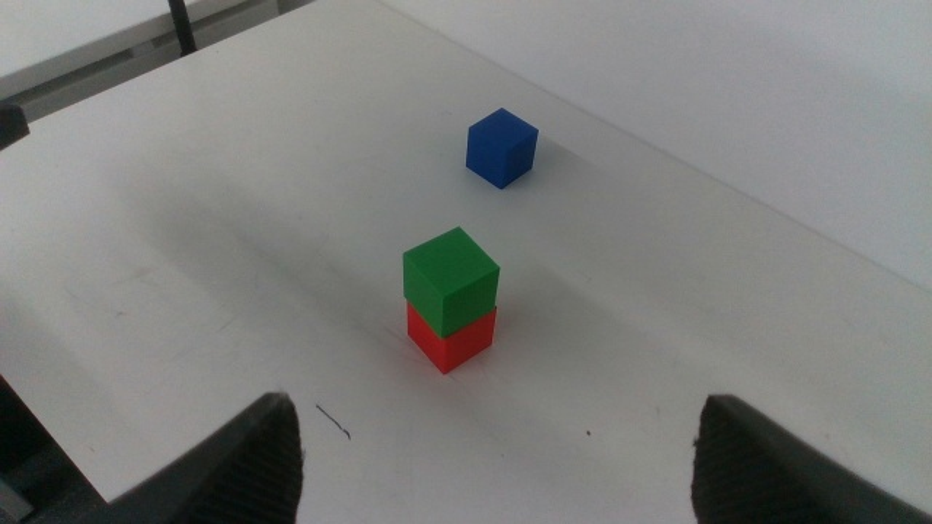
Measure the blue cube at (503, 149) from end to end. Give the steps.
True span: about 7.5 cm
Endpoints: (469, 128), (530, 166)
Span in the image = sqrt((530 - 469)^2 + (166 - 128)^2) = 72 px
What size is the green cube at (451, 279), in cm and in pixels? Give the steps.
True span: about 6.9 cm
Endpoints: (411, 304), (488, 257)
Span in the image = sqrt((488 - 411)^2 + (304 - 257)^2) = 90 px
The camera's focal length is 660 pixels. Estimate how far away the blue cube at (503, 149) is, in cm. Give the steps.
Depth = focal length * true span / span in the image = 660 * 7.5 / 72 = 68.8 cm
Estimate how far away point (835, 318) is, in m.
0.59
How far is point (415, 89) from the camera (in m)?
0.78
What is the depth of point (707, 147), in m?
0.70
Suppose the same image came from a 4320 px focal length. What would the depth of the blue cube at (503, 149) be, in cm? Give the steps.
Depth = focal length * true span / span in the image = 4320 * 7.5 / 72 = 450.0 cm
